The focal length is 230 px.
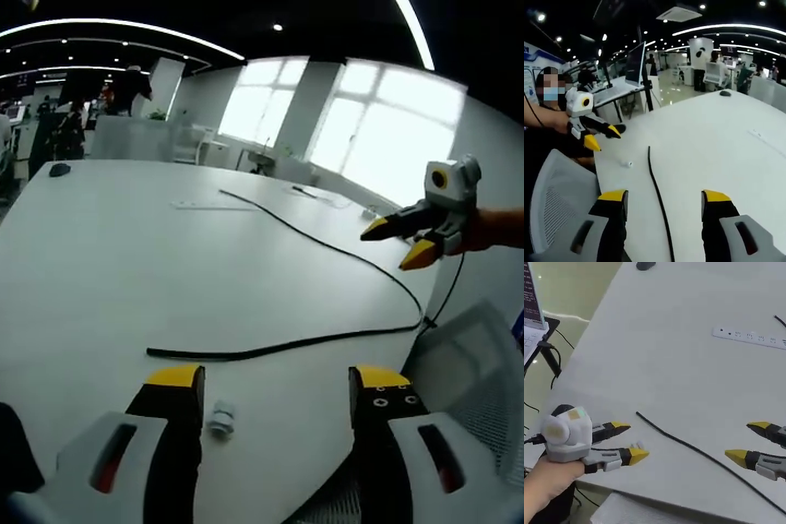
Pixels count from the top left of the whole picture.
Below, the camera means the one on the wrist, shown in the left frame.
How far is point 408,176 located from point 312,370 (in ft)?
8.629

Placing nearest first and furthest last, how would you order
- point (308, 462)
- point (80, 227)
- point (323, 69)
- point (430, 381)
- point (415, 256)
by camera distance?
point (308, 462) < point (415, 256) < point (430, 381) < point (80, 227) < point (323, 69)

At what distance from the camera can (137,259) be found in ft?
1.058

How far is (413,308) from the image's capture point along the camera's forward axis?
0.487 meters

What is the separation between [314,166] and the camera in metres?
2.930

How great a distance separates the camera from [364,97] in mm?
2204

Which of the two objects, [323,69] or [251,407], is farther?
[323,69]

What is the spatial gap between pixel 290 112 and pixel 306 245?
10.806 feet

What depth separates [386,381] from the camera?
0.275 ft

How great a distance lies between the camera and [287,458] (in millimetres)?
148

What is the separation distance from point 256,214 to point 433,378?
61.3 cm

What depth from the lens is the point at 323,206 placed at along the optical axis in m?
1.194

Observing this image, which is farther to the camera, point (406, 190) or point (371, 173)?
point (371, 173)

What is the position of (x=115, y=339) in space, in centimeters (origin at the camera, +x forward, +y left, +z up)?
(19.7, 15.5, -7.9)

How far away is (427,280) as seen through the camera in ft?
2.490

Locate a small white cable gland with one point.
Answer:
(220, 417)

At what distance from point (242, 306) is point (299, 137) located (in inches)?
129.56

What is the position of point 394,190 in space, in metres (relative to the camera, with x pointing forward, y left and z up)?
(2.231, -1.497, 0.824)
